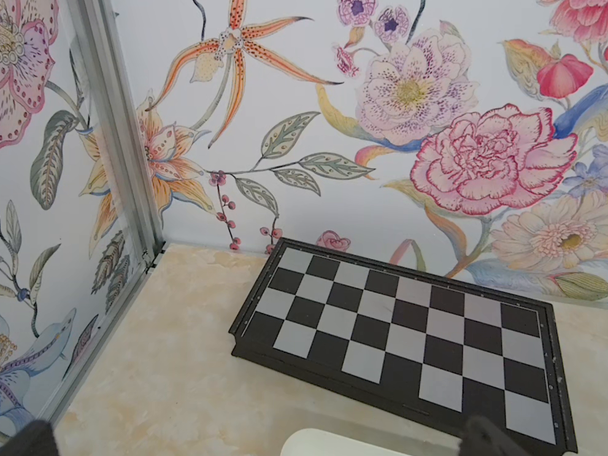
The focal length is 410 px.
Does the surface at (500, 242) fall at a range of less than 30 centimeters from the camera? no
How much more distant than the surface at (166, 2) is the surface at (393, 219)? around 11.6 centimeters
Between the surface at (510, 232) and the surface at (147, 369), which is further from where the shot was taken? the surface at (510, 232)
